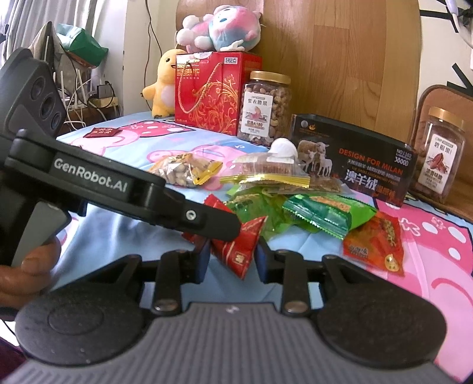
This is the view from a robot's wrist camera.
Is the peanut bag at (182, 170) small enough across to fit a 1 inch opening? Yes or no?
No
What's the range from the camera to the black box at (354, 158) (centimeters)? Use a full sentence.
The camera is separated from the black box at (354, 158) by 27.0 centimeters.
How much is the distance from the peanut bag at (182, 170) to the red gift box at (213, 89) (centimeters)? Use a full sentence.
The red gift box at (213, 89) lies at a distance from the peanut bag at (182, 170) of about 30.0 centimeters.
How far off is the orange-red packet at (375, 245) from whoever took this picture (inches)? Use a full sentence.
Looking through the camera, the orange-red packet at (375, 245) is about 6.5 inches away.
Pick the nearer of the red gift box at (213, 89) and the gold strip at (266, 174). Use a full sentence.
Between the gold strip at (266, 174) and the red gift box at (213, 89), the nearer to the camera turns out to be the gold strip.
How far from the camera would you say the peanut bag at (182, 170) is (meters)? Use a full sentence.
The distance from the camera to the peanut bag at (182, 170) is 0.250 meters.
